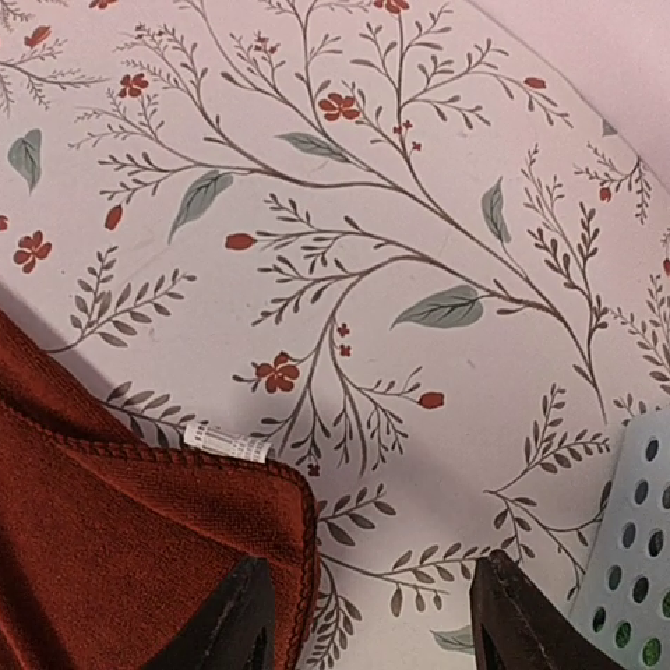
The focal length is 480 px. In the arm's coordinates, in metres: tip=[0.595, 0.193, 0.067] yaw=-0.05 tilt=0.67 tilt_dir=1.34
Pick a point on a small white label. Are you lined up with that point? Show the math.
Small white label: at (201, 436)
Going straight down, the gripper lands at: (350, 531)
Gap right in the picture ≈ -0.046 m
Gap up in the picture ≈ 0.031 m
Picture right, in the arm's axes = (cos(yaw), sin(yaw)) = (cos(-0.05), sin(-0.05)) = (0.999, -0.050)
Picture up, in the arm's axes = (-sin(yaw), cos(yaw)) = (0.050, 0.999)
Move = gap right × picture right + gap up × picture up = -0.046 × (0.999, -0.050) + 0.031 × (0.050, 0.999) = (-0.044, 0.033) m
Goal = tip + move = (0.595, 0.193) + (-0.044, 0.033) = (0.551, 0.226) m
Distance to move = √((-0.044)² + 0.033²) = 0.055 m
Lined up (within 0.02 m)? 0.055 ≥ 0.02, so no
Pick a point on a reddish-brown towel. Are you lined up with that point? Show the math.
Reddish-brown towel: at (74, 543)
Going straight down, the gripper lands at: (350, 531)
Gap right in the picture ≈ -0.094 m
Gap up in the picture ≈ -0.008 m
Picture right, in the arm's axes = (cos(yaw), sin(yaw)) = (cos(-0.05), sin(-0.05)) = (0.999, -0.050)
Picture up, in the arm's axes = (-sin(yaw), cos(yaw)) = (0.050, 0.999)
Move = gap right × picture right + gap up × picture up = -0.094 × (0.999, -0.050) + (-0.008) × (0.050, 0.999) = (-0.094, -0.003) m
Goal = tip + move = (0.595, 0.193) + (-0.094, -0.003) = (0.501, 0.190) m
Distance to move = √((-0.094)² + (-0.003)²) = 0.094 m
Lined up (within 0.02 m)? 0.094 ≥ 0.02, so no
